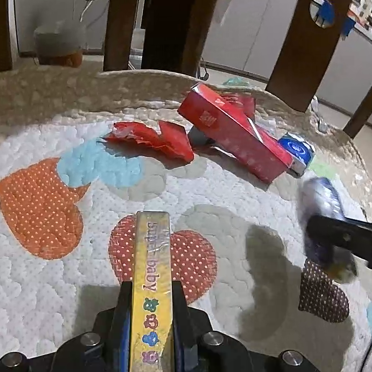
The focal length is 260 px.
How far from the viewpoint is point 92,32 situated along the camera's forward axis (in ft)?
4.018

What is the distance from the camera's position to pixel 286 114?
0.401 m

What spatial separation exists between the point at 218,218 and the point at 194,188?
39 mm

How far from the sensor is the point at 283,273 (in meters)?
0.223

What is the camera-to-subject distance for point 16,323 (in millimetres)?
136

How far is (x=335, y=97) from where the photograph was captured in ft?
5.756

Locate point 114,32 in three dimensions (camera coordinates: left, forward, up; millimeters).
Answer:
(73, 247, 177)

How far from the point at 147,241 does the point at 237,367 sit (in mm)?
65

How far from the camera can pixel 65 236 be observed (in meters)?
0.191

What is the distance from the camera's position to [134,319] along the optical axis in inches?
3.18

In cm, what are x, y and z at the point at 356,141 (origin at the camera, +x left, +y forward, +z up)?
(-129.4, 161.2, 38.0)

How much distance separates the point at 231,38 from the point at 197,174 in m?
1.462

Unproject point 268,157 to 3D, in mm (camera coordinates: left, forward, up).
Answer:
(-90, 271, 33)

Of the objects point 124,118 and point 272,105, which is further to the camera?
point 272,105

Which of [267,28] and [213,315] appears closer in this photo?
[213,315]

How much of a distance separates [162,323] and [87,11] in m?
1.528

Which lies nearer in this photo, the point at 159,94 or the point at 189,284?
the point at 189,284

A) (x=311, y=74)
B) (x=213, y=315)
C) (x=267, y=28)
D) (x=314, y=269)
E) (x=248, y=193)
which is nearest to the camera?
(x=213, y=315)

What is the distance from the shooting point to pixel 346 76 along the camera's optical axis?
62.40 inches

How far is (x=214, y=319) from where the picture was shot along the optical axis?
0.579ft

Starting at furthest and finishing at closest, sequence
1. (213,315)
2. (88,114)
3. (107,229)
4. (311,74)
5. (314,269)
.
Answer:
(311,74)
(88,114)
(314,269)
(107,229)
(213,315)

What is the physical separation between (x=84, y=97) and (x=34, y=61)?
1.312 m

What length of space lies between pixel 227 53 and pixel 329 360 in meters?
1.648
